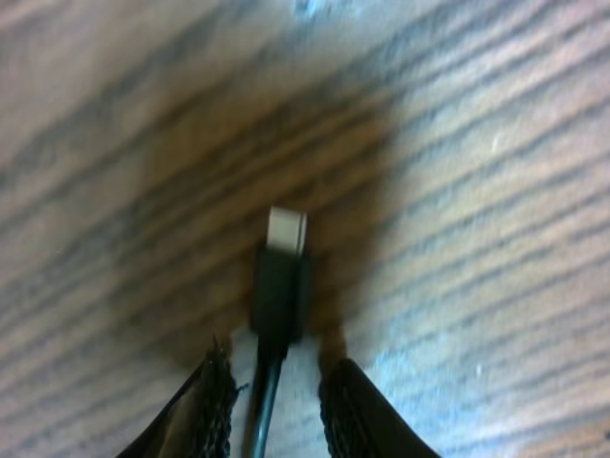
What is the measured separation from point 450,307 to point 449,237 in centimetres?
1.7

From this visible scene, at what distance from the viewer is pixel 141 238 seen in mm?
87

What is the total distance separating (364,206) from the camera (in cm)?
8.7

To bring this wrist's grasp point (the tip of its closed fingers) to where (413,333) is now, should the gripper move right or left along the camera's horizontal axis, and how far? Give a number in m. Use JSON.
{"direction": "right", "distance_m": 0.029}

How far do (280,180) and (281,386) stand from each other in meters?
0.049

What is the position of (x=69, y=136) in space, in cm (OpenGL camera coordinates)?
(-4.8, 1.9, -8.1)

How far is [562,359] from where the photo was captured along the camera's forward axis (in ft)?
0.325

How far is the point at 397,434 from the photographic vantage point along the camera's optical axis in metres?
0.062

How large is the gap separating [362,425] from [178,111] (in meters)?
0.066

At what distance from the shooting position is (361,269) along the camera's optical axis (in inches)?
3.58

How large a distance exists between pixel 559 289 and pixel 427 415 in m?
0.043

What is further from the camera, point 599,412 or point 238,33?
point 599,412

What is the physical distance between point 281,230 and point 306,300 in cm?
1.7

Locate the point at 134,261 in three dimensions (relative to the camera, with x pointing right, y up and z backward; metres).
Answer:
(-0.037, -0.007, -0.089)

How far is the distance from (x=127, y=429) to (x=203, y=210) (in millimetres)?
60

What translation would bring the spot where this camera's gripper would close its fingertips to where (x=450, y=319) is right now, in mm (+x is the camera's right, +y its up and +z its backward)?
(37, 14, 0)

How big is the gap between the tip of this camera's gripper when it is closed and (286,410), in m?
0.010

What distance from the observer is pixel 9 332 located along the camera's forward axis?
0.303 ft

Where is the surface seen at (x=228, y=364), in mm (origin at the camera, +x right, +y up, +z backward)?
(-17, -31, -93)

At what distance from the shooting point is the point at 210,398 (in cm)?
7.2

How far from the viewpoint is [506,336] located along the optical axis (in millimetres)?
97

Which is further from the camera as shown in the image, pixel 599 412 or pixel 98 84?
pixel 599 412

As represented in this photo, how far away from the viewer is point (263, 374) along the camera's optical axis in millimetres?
95

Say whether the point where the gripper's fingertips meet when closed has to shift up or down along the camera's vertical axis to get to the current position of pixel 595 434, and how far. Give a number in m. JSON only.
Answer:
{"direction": "down", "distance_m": 0.017}
